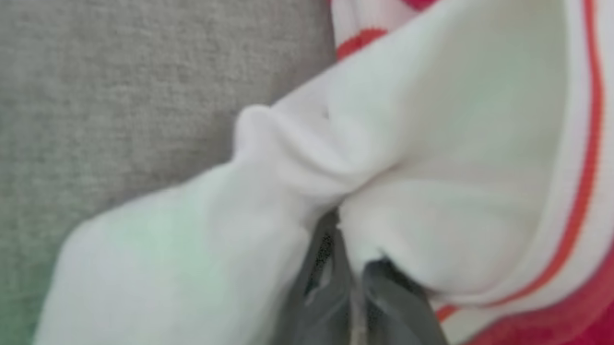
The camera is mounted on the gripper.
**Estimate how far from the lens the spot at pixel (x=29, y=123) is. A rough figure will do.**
7 centimetres

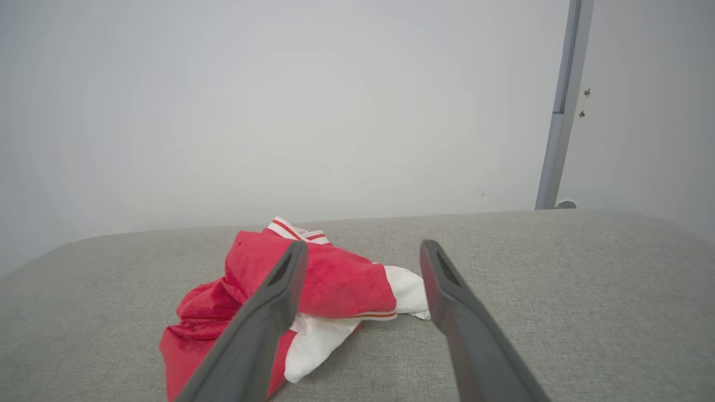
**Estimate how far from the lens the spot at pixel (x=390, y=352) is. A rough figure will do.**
22 centimetres

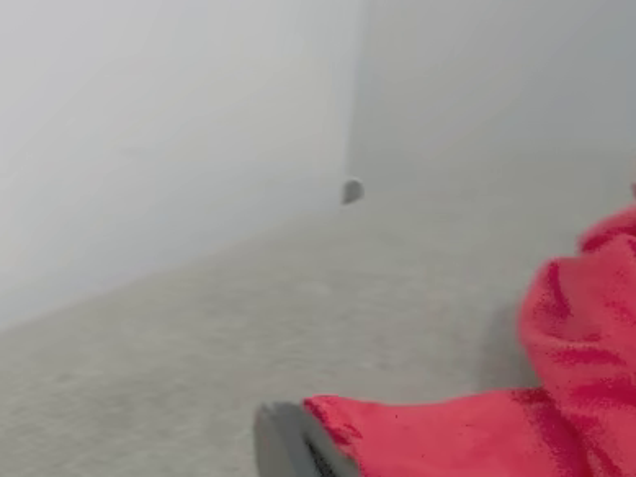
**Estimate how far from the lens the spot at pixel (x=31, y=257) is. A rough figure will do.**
54 centimetres

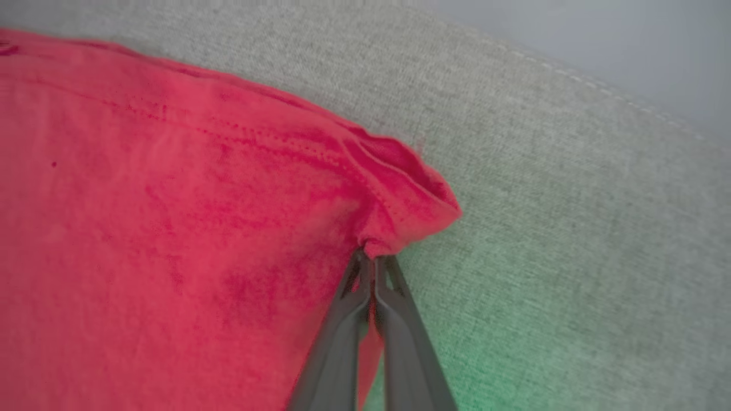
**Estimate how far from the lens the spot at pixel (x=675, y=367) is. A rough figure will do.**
11 centimetres

